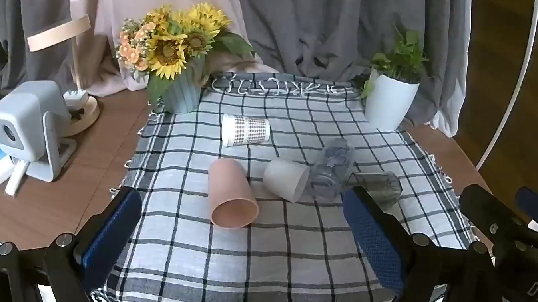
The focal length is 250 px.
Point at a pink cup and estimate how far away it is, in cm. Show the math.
Location: (244, 210)
Edges: (208, 195), (251, 191)
Apparent size = √((251 − 208)² + (195 − 191)²) = 43 px
Actual size ≈ 6.5 cm
Depth = focal length × actual size / apparent size = 250 × 6.5 / 43 = 37.8 cm
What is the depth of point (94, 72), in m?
0.700
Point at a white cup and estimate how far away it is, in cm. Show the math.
Location: (285, 178)
Edges: (278, 196), (291, 161)
Apparent size = √((291 − 278)² + (196 − 161)²) = 37 px
Actual size ≈ 6.2 cm
Depth = focal length × actual size / apparent size = 250 × 6.2 / 37 = 41.9 cm
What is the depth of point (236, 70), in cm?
72.8
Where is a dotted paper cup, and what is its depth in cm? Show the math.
Location: (237, 129)
Edges: (221, 130), (270, 130)
Apparent size = 270 − 221 = 49 px
Actual size ≈ 10.1 cm
Depth = focal length × actual size / apparent size = 250 × 10.1 / 49 = 51.5 cm
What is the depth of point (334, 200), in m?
0.405
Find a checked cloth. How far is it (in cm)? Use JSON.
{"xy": [295, 269], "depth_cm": 30.0}
